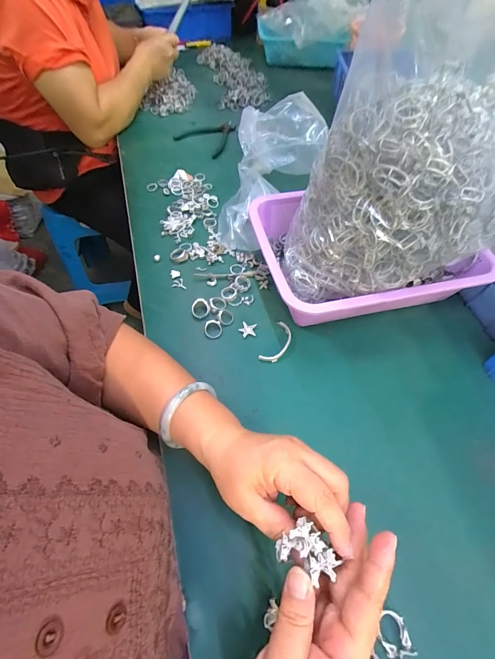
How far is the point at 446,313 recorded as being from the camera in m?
0.460

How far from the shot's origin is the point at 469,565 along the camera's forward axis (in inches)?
11.64

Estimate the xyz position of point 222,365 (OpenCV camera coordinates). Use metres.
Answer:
(-0.032, 0.044, 0.393)

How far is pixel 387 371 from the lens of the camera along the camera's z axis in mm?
404

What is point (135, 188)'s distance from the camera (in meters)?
0.587

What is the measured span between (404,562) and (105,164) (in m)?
0.920

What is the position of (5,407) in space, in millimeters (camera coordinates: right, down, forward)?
(-140, 45, 181)

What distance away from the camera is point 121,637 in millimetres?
180

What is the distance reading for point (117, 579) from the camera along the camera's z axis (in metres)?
0.189

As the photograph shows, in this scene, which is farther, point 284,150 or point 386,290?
point 284,150

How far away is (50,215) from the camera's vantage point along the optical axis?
36.06 inches

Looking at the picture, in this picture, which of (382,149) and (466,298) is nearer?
(382,149)

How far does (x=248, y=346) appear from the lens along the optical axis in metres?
0.416

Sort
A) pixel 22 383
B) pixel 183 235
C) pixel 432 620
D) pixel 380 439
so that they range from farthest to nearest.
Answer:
1. pixel 183 235
2. pixel 380 439
3. pixel 432 620
4. pixel 22 383

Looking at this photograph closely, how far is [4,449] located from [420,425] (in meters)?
0.389

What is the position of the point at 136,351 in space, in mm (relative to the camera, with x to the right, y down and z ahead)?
(-113, 23, 319)

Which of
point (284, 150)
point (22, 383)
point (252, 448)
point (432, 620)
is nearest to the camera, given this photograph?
point (22, 383)

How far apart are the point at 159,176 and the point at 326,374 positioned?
0.496m

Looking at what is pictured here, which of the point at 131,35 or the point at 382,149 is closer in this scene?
the point at 382,149

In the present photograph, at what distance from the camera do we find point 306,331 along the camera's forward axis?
435mm

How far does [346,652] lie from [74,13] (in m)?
0.904

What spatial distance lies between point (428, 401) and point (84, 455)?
0.369 metres

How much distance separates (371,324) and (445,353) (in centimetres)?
10.0
